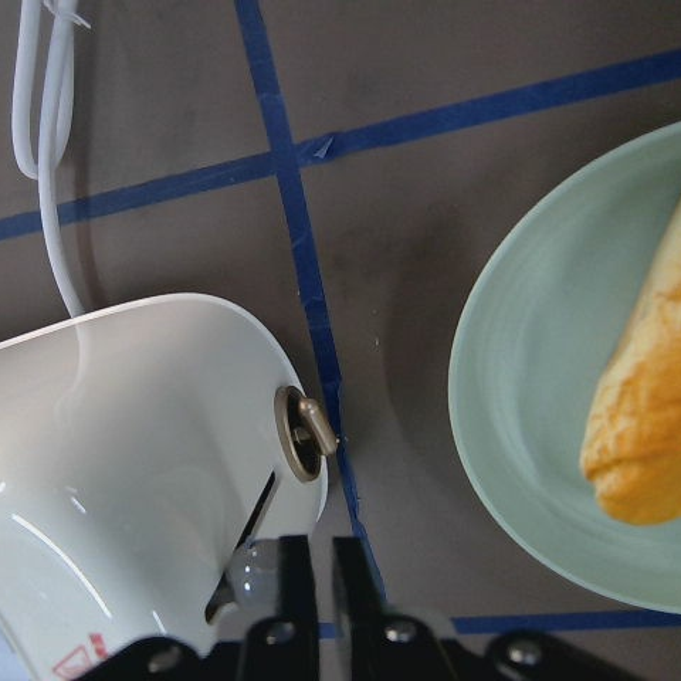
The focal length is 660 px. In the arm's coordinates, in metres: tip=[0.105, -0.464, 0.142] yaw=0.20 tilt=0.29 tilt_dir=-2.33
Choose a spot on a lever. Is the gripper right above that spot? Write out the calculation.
Lever: pixel (251, 569)
Going straight down, the gripper lands at: (374, 387)
Offset right in the picture ≈ -0.019 m
Offset up in the picture ≈ -0.004 m
Picture right, in the arm's axes = (cos(yaw), sin(yaw)) = (cos(0.20), sin(0.20)) = (0.980, 0.199)
Picture up, in the arm's axes = (-sin(yaw), cos(yaw)) = (-0.199, 0.980)
Move = offset right * picture right + offset up * picture up = -0.019 * (0.980, 0.199) + (-0.004) * (-0.199, 0.980) = (-0.018, -0.008) m
Goal = tip + move = (0.105, -0.464) + (-0.018, -0.008) = (0.087, -0.472) m
Distance to move = sqrt((-0.018)^2 + (-0.008)^2) = 0.01970 m
Lined up (within 0.02 m)? 0.01970 < 0.02, so yes
